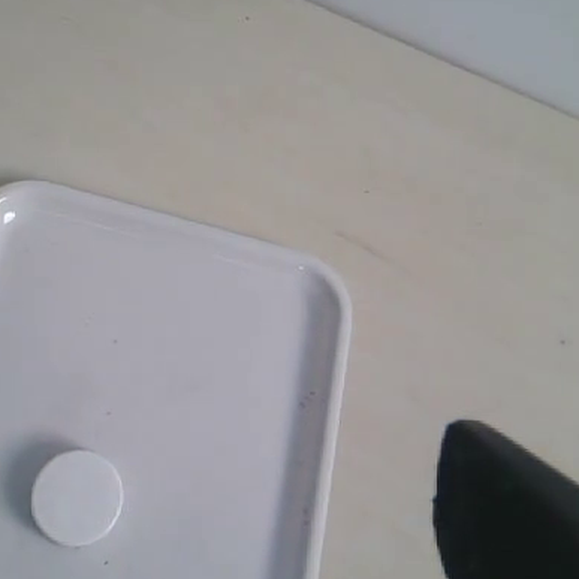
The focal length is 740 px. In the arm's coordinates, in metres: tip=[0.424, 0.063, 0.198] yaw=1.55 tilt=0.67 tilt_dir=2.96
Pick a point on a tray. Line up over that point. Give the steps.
Tray: pixel (204, 391)
Where the gripper would land: (120, 492)
Error right in the picture ≈ 0.038 m
Error up in the picture ≈ 0.046 m
Picture right, in the arm's axes = (cos(yaw), sin(yaw)) = (cos(1.55), sin(1.55)) = (0.021, 1.000)
Picture up, in the arm's axes = (-sin(yaw), cos(yaw)) = (-1.000, 0.021)
Move = error right × picture right + error up × picture up = 0.038 × (0.021, 1.000) + 0.046 × (-1.000, 0.021) = (-0.045, 0.039) m
Target = tip + move = (0.424, 0.063) + (-0.045, 0.039) = (0.379, 0.102) m
Distance to move = √((-0.045)² + 0.039²) = 0.060 m
Lined up before the move (within 0.02 m)? 0.060 ≥ 0.02, so no
